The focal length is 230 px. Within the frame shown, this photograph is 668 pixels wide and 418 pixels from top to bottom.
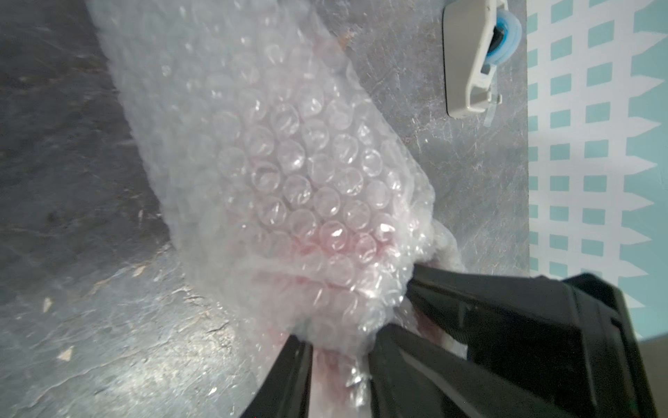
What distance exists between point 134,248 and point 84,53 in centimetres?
8.7

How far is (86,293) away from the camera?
11.0 cm

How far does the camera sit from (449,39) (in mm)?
274

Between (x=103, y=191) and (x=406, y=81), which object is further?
(x=406, y=81)

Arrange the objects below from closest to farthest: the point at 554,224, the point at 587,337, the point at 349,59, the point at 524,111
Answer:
the point at 587,337 < the point at 349,59 < the point at 524,111 < the point at 554,224

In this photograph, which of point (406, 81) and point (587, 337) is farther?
point (406, 81)

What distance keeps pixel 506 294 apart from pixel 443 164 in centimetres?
21.1

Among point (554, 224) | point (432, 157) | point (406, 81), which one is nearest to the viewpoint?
point (406, 81)

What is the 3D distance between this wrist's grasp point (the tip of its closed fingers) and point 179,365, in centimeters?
10.4

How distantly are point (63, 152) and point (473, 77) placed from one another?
0.337 metres

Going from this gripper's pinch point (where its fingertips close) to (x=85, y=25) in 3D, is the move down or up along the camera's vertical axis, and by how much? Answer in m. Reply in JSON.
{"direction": "up", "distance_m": 0.125}

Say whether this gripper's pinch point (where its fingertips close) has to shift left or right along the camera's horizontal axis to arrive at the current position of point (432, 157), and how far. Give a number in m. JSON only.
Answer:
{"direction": "right", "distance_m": 0.114}

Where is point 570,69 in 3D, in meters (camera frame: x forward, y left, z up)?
(0.440, -0.443, 0.238)

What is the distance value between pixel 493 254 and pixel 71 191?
19.49 inches

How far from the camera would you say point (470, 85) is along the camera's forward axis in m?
0.265

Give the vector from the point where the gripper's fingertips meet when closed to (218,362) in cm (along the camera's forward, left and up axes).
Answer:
(5.0, 7.3, -4.2)

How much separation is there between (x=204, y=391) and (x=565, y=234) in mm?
669

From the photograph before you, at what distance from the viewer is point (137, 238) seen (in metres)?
0.120

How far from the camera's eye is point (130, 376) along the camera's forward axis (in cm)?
12.2

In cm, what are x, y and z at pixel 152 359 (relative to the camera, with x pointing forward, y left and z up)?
(12.6, 10.0, -7.9)

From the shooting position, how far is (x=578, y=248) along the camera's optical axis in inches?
18.98

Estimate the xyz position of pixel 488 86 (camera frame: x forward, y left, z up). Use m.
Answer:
(0.273, -0.178, 0.128)

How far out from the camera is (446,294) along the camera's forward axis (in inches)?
4.35

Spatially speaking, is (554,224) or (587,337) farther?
(554,224)

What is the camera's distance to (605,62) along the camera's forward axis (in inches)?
15.96

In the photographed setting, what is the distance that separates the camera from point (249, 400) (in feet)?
0.516

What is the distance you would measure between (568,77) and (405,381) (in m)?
0.630
